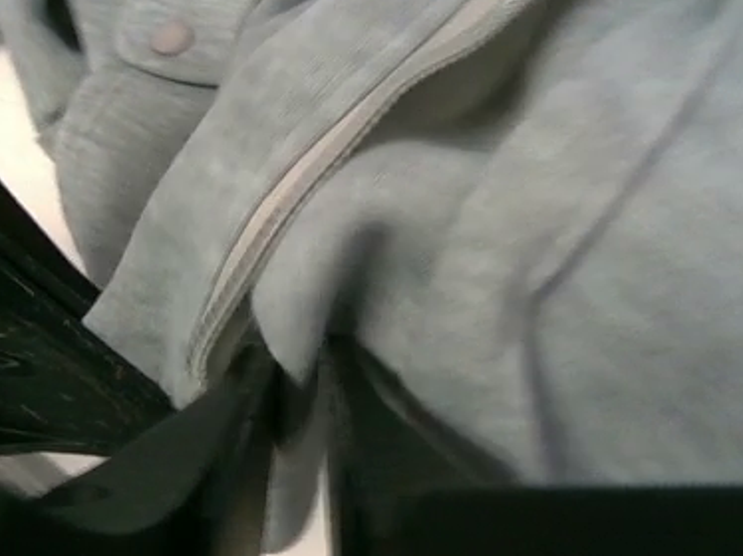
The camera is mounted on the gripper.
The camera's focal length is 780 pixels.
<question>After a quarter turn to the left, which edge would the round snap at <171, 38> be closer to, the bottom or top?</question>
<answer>bottom</answer>
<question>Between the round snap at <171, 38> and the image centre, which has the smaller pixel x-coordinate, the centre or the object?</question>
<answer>the object</answer>
